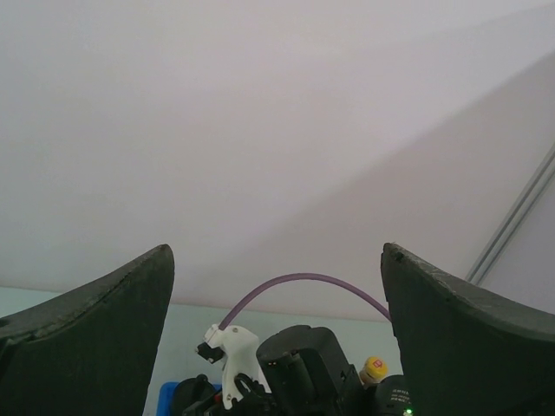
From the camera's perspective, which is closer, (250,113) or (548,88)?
(250,113)

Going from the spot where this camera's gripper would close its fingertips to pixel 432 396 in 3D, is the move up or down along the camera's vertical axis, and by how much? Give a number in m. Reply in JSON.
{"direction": "down", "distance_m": 0.034}

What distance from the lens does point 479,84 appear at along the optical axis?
0.71 metres

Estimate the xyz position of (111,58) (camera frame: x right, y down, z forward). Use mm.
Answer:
(-245, -221, 549)

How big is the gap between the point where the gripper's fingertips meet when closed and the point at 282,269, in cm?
68.5

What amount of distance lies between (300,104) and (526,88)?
47.1 cm

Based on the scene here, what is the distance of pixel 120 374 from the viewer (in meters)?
0.10

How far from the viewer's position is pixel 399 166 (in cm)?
76.0

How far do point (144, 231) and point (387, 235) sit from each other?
0.52 m

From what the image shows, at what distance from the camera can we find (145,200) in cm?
67.4

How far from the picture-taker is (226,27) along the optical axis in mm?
559

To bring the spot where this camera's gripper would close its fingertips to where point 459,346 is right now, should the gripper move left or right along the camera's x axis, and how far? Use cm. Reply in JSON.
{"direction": "right", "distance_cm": 4.3}

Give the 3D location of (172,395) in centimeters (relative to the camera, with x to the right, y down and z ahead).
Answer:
(-14.6, 26.0, 51.4)

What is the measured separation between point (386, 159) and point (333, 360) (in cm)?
51.7

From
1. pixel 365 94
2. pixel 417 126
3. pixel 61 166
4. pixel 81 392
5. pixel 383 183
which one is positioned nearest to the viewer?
pixel 81 392

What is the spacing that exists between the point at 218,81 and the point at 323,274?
0.49 meters

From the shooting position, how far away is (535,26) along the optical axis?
2.202 feet

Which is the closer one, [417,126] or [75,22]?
[75,22]

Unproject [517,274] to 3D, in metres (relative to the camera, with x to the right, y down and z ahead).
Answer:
(0.577, 0.160, 0.883)

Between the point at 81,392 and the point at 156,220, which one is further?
the point at 156,220

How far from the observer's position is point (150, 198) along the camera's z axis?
67.4 centimetres

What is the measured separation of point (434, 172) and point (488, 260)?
332 millimetres

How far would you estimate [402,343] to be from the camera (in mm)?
124

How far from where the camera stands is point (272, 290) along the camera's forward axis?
0.85 metres

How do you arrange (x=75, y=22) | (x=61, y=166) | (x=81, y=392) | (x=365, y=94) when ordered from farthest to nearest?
(x=365, y=94), (x=61, y=166), (x=75, y=22), (x=81, y=392)

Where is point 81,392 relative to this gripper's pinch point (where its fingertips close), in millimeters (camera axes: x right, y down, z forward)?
(-41, 21, -71)

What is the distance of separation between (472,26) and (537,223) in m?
0.50
